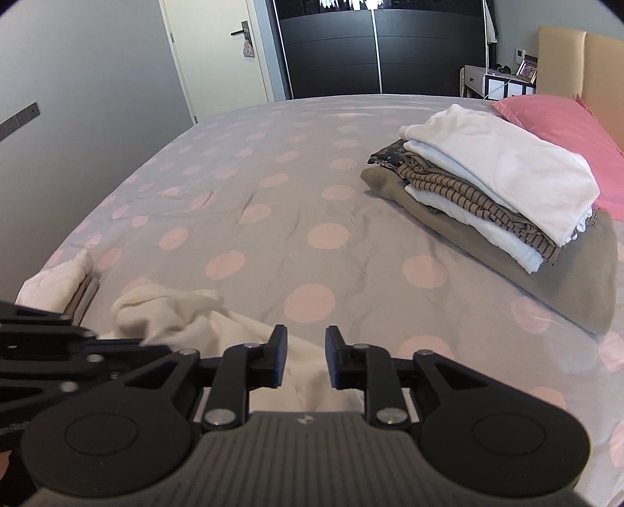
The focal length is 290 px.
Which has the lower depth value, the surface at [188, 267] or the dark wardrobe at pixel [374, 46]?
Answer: the surface at [188, 267]
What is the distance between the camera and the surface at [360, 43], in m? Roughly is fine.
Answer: 1.9 m
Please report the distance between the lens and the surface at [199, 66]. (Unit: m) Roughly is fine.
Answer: 2.2 m
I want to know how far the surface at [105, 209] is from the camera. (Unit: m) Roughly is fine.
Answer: 0.8 m
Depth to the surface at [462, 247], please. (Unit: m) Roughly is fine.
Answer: 0.4 m
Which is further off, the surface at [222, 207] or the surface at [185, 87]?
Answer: the surface at [185, 87]
